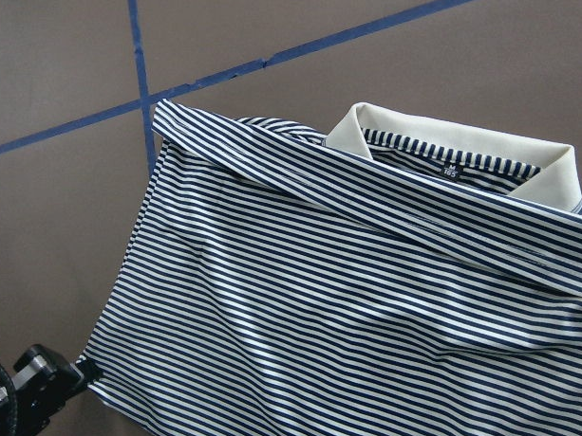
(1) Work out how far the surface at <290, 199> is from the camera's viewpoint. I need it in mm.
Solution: About 356 mm.
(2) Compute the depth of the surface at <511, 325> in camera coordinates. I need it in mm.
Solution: About 297 mm.
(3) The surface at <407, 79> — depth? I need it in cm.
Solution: About 35.4 cm.
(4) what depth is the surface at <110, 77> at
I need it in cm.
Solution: About 44.6 cm.
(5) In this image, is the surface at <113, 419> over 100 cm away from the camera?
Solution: No.
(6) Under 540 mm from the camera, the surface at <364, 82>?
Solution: Yes.
